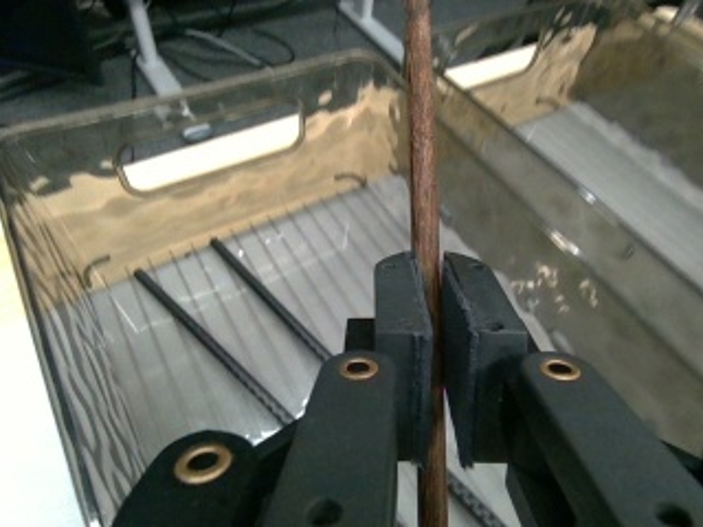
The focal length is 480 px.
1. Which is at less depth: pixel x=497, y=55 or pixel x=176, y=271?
pixel x=176, y=271
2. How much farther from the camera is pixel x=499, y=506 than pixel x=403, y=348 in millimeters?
100
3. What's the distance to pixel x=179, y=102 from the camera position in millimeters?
197
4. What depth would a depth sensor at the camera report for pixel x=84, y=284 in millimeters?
224
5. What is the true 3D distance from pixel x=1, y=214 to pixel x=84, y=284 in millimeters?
75
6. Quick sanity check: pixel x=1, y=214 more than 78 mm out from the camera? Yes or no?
yes
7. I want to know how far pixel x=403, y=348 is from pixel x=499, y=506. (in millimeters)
136
